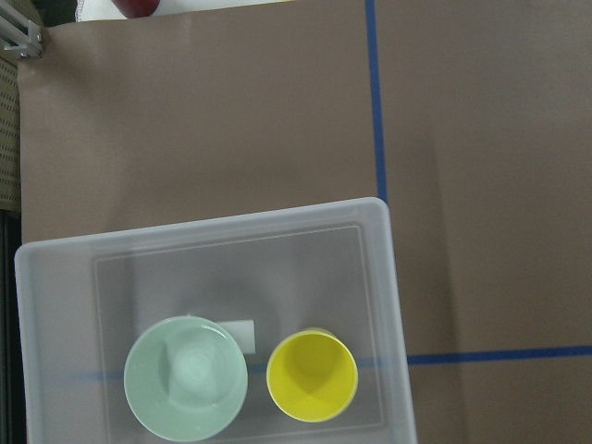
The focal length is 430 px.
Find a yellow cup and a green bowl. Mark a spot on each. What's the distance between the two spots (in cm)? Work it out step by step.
Yellow cup: pixel (311, 365), depth: about 44.6 cm
Green bowl: pixel (186, 367), depth: about 45.2 cm
Gap across the image: about 13.1 cm
Depth gap = 45.2 - 44.6 = 0.6 cm
Total distance = sqrt(gap across the image^2 + depth gap^2) = sqrt(13.1^2 + 0.6^2) = 13.1 cm
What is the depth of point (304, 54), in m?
0.473
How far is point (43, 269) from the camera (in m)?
0.400
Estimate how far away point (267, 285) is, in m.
0.457
